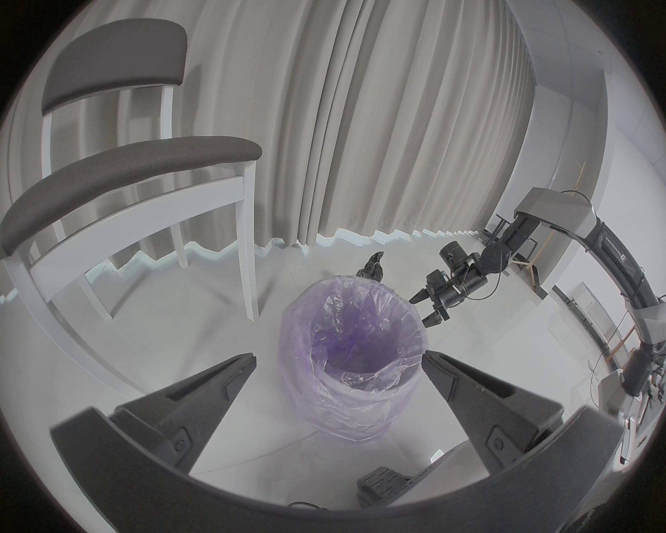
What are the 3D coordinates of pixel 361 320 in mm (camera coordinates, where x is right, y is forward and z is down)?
(63, 370, 112)

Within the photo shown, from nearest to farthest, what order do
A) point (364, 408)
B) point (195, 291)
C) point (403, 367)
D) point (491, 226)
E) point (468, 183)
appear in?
1. point (364, 408)
2. point (403, 367)
3. point (195, 291)
4. point (468, 183)
5. point (491, 226)

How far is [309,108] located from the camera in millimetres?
481

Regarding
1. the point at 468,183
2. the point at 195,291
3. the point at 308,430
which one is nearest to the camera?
the point at 308,430

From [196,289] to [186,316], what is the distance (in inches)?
4.34

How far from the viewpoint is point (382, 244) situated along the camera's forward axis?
107.7 cm

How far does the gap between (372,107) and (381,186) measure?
0.378 m

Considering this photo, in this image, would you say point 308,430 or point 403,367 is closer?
point 403,367

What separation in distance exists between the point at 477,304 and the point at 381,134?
100.2 cm

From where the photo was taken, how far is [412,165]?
861 mm

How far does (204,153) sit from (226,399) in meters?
0.239

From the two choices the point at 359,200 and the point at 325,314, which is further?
the point at 359,200

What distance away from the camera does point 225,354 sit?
39.2 cm

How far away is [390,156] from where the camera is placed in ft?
2.521

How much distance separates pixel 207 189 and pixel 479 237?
9.862ft

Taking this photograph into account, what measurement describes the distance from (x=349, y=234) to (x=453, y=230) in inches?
52.36

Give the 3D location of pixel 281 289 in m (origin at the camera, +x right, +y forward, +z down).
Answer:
(-0.177, 0.619, 0.078)

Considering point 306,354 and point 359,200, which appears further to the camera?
point 359,200

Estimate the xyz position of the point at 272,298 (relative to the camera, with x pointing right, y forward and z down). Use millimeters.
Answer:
(-199, 576, 105)

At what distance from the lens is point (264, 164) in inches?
21.55

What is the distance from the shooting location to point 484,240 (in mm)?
2044

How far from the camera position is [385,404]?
190 millimetres

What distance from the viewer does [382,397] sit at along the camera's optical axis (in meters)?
0.186
